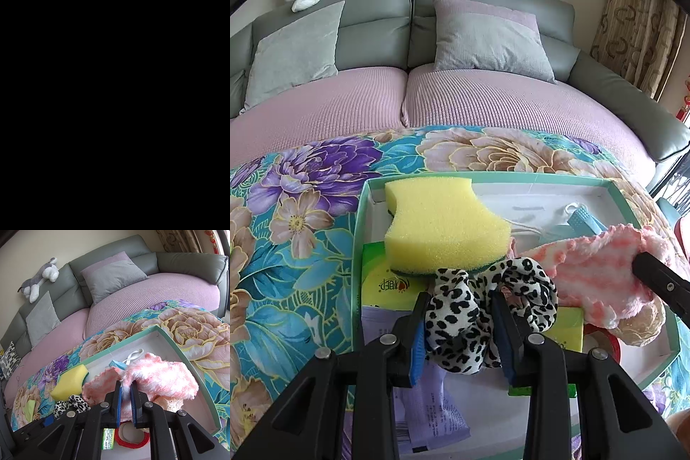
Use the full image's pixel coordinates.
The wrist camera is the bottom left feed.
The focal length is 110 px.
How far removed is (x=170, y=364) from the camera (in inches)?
4.79

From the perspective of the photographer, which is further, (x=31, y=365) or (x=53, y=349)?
(x=31, y=365)

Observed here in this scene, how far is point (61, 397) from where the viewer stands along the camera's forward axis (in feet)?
0.573

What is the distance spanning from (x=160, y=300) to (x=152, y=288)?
0.124m

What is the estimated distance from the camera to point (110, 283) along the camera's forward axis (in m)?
0.633

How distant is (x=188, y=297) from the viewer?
0.367m

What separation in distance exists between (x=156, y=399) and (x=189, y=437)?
76mm

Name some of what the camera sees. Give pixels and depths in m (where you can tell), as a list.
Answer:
- fluffy pink cloth (157, 377): 0.104 m
- plush dog (39, 278)

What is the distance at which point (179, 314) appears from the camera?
251mm

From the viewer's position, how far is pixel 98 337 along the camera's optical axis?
0.365 metres

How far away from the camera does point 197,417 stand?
95mm

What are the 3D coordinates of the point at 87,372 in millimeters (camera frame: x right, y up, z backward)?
(-69, -65, -254)

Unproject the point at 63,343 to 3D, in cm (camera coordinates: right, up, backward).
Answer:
(-25.6, 1.3, -50.3)

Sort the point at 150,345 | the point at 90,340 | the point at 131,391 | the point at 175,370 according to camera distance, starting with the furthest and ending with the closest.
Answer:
the point at 90,340 > the point at 150,345 > the point at 175,370 > the point at 131,391

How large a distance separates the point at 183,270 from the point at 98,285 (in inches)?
23.49

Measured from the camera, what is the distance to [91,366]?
10.40 inches

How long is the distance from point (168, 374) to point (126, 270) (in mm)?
745

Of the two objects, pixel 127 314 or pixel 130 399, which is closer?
pixel 130 399
